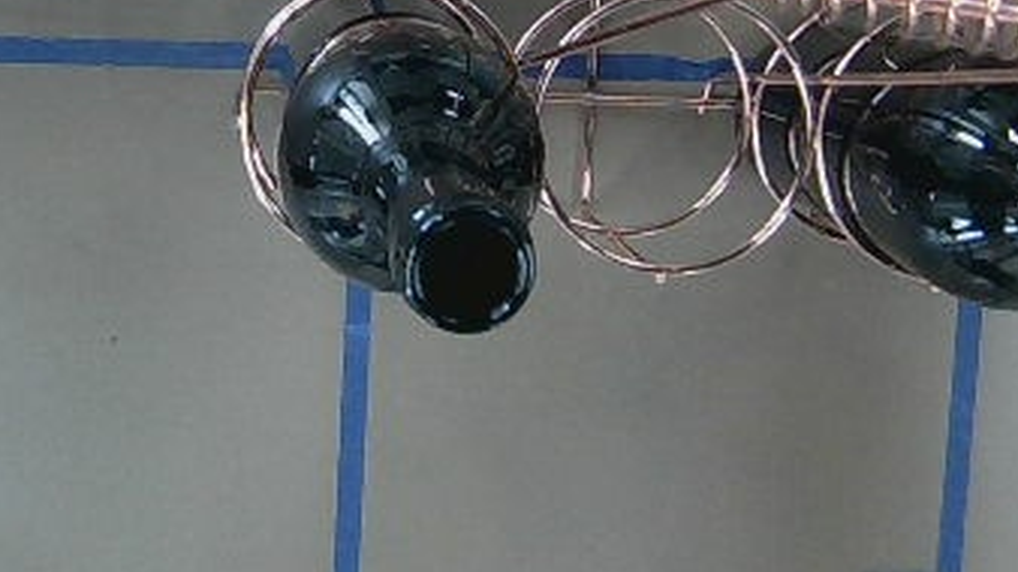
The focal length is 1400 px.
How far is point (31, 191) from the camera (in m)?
0.528
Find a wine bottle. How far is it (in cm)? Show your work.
Position in the image: (411, 130)
Edges: (277, 161), (538, 182)
Apparent size = sqrt((538 - 277)**2 + (182 - 161)**2) = 262 px
True size ~ 6.9 cm
Depth = focal length * true size / apparent size = 1400 * 6.9 / 262 = 36.9 cm
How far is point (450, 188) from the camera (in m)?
0.288
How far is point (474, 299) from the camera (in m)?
0.276
